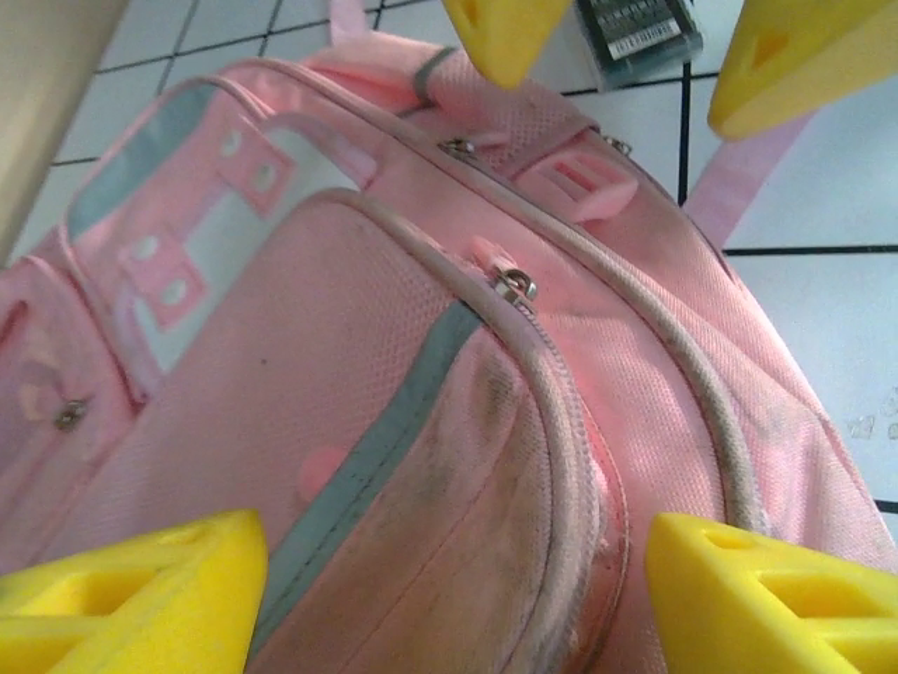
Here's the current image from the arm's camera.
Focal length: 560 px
Along the direction of approach, how far does the large soft pink fabric backpack @ (362,295) lie ahead of the tips, in centimetres?
=> 6.6 cm.
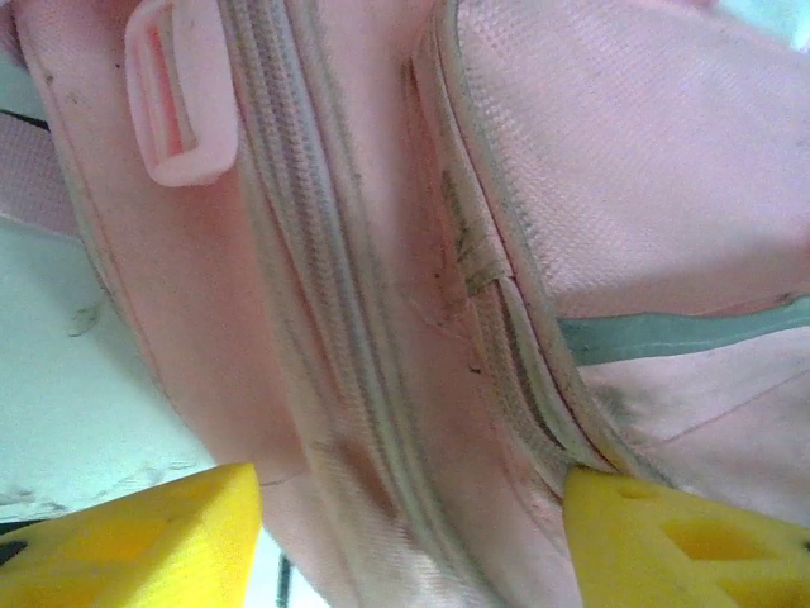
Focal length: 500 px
Along the direction of approach, how far does the bag @ (434,256) lie ahead of the tips, in centimetres?
=> 1.9 cm.
